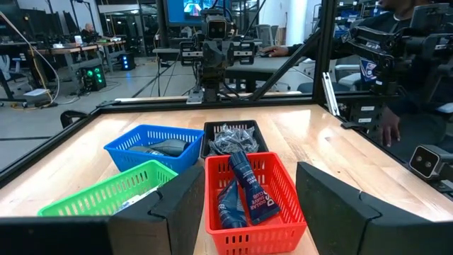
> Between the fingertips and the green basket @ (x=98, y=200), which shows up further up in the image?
In the image, the fingertips appear further up.
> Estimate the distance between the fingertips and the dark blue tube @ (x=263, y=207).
Around 8.8 inches, I'd say.
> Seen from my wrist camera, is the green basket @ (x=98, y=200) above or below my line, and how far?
A correction of 5.4 inches down.
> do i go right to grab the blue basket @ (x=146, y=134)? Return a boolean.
False
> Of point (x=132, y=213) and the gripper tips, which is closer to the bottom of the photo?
Point (x=132, y=213) is nearer the bottom of the photo than the gripper tips.
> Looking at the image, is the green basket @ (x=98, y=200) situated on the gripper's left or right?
I'd say left.
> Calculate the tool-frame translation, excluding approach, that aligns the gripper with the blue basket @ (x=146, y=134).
You'd move 7.4 inches left and 4.9 inches down.
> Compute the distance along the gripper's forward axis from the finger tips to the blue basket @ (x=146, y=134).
The blue basket @ (x=146, y=134) is 14.4 inches ahead.
